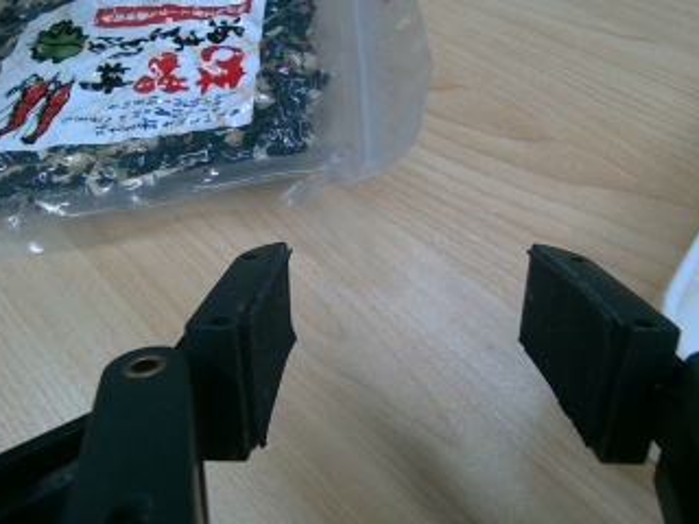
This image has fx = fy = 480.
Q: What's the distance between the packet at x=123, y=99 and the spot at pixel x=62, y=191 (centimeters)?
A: 4.9 centimeters
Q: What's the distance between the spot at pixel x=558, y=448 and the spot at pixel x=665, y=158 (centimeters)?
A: 13.6 centimeters
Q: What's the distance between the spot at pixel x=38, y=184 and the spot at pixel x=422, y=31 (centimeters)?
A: 19.3 centimeters
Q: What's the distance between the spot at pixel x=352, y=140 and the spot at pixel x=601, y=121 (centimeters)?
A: 11.3 centimeters
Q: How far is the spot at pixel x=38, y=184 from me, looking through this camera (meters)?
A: 0.183 meters
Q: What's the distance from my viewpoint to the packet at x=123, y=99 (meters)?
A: 0.203 meters
